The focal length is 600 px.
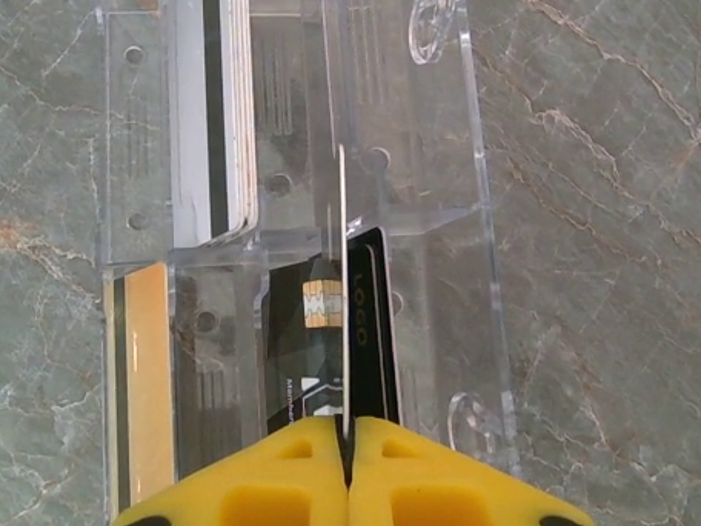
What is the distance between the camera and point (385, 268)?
12.0 centimetres

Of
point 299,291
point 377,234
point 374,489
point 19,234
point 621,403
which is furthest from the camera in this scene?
point 621,403

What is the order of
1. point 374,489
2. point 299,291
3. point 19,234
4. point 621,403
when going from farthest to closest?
1. point 621,403
2. point 19,234
3. point 299,291
4. point 374,489

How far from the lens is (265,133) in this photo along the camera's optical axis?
0.713ft

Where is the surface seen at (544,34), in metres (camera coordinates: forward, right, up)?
(0.239, 0.079, 0.093)

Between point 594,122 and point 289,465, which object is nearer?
point 289,465

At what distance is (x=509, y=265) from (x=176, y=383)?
0.129 metres

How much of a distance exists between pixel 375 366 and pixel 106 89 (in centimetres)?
15.8

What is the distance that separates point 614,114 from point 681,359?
3.90 inches

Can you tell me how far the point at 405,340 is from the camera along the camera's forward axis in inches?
8.52

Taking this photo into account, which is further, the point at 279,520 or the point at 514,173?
the point at 514,173

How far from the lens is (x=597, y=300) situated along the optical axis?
0.229m

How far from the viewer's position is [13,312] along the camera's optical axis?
202 millimetres

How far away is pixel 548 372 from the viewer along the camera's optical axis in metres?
0.223

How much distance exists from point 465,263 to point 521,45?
0.093 metres

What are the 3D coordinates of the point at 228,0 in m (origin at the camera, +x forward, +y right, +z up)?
(0.149, -0.031, 0.067)

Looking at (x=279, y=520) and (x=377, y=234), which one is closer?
(x=279, y=520)

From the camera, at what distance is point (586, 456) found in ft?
0.727

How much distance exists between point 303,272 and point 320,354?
21 mm

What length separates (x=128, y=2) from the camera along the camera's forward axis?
0.717 feet

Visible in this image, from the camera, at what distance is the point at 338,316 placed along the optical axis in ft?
0.444

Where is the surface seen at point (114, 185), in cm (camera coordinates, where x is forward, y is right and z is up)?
(21.1, -8.3, 2.8)

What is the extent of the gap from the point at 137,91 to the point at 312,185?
0.238ft
